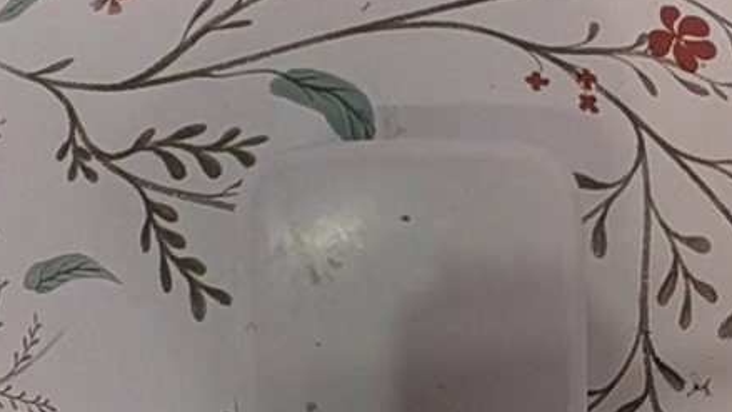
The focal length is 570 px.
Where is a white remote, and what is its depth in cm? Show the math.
Location: (412, 299)
Edge pixels: (240, 411), (584, 411)
Apparent size = 584 - 240 = 344 px
True size ≈ 5.0 cm
Depth = focal length × true size / apparent size = 570 × 5.0 / 344 = 8.3 cm
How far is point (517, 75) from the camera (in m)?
0.102
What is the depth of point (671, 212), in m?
0.099
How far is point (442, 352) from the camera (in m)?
0.079
